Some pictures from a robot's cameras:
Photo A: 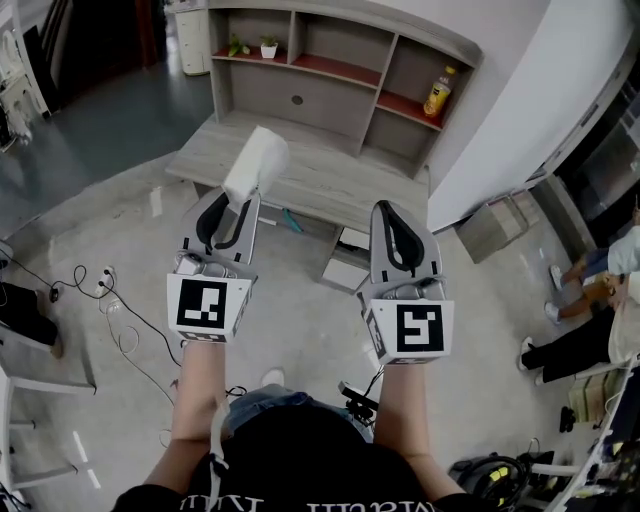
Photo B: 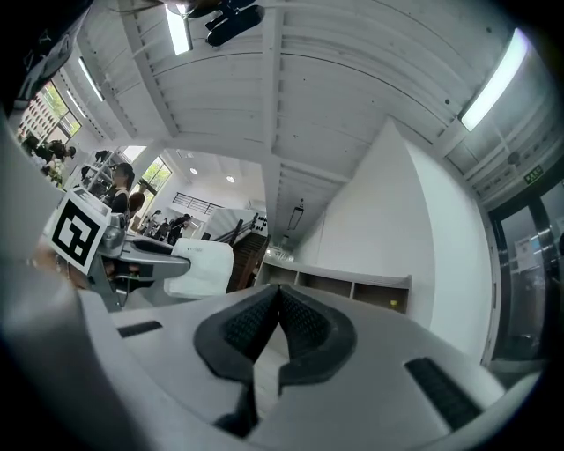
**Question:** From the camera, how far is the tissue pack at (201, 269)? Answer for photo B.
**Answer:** Around 0.18 m

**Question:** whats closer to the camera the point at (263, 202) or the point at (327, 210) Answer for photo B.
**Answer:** The point at (327, 210)

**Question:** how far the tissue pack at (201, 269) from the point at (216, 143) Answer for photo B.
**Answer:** Around 2.38 m

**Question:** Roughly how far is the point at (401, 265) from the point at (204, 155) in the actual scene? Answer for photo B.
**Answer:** Around 6.64 m

